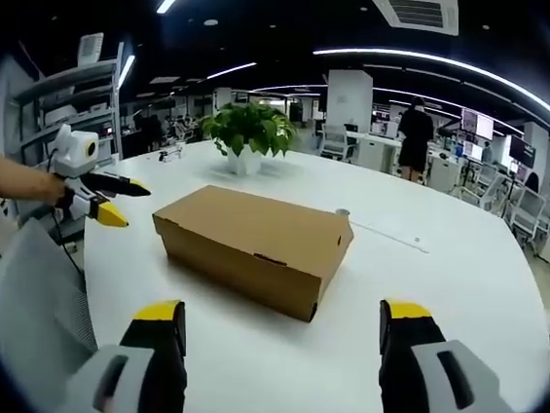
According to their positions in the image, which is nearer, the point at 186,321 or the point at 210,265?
the point at 186,321

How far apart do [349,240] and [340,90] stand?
5.84 metres

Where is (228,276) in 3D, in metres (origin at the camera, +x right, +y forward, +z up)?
(-0.067, 0.274, -0.098)

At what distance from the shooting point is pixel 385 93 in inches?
189.71

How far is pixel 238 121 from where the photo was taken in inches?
26.54

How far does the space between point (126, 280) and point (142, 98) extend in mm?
7250

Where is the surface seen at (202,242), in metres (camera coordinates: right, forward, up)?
(-0.099, 0.267, -0.048)

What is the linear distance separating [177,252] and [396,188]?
79.4cm

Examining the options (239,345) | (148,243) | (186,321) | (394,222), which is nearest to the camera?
(239,345)

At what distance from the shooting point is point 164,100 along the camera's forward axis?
211.58 inches

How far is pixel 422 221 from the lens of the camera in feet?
1.58

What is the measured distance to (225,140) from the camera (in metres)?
0.72

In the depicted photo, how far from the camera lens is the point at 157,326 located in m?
0.07

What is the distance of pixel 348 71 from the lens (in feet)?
14.76

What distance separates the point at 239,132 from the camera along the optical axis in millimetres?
693

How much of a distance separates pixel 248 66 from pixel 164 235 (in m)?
5.78

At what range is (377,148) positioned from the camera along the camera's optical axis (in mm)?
2720

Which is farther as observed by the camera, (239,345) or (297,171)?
(297,171)

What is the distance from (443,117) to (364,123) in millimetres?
2606

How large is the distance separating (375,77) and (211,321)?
664.5 centimetres

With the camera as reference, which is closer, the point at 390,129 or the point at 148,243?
the point at 148,243

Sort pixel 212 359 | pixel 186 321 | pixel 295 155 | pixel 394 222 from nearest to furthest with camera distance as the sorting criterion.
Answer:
pixel 212 359, pixel 186 321, pixel 394 222, pixel 295 155

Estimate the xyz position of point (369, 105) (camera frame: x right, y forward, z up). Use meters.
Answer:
(2.628, 4.840, 2.865)
